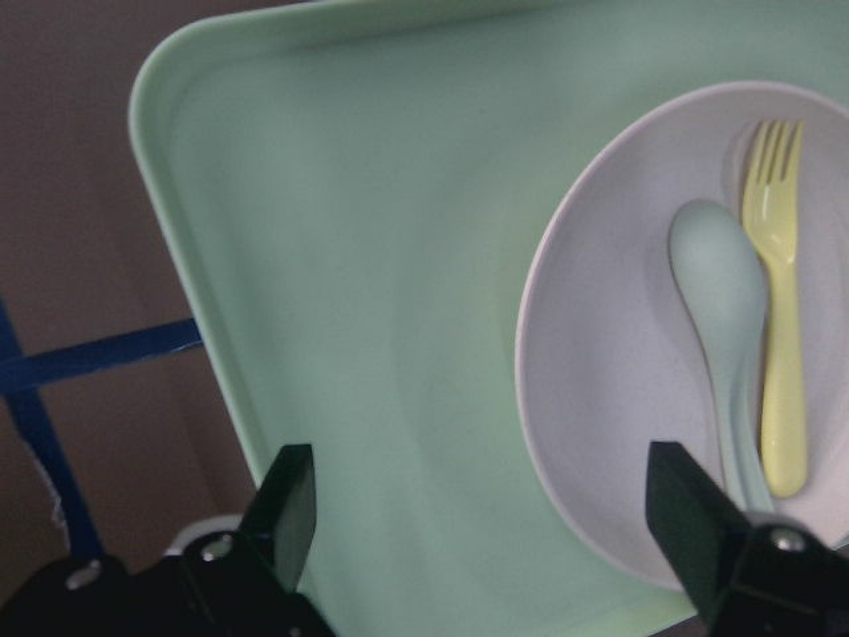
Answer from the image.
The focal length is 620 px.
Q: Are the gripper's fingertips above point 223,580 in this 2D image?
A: yes
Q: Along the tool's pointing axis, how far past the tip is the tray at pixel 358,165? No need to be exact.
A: 7 cm
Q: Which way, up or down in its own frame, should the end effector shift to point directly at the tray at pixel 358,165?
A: up
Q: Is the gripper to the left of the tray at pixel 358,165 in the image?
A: no
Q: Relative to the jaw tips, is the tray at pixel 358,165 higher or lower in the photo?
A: higher
